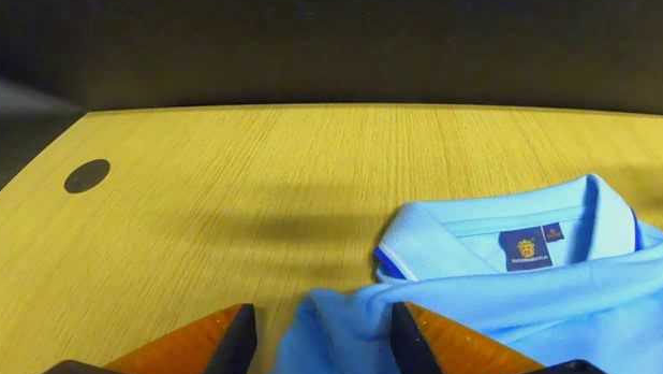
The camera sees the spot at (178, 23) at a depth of 221 mm.
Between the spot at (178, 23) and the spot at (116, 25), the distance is 64 mm.
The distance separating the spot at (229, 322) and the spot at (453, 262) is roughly 114 mm.
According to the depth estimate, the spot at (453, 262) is 169 mm from the camera.
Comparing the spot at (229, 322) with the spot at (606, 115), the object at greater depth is the spot at (606, 115).
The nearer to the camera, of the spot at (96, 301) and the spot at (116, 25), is the spot at (96, 301).
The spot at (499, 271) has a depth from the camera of 165 mm.
